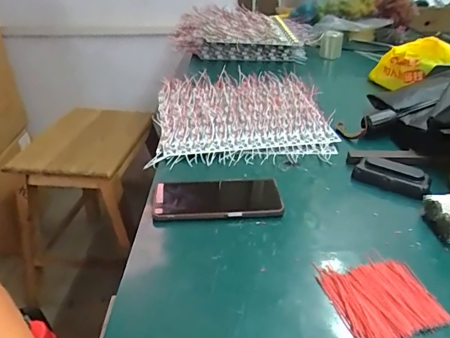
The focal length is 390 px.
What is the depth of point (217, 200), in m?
0.504
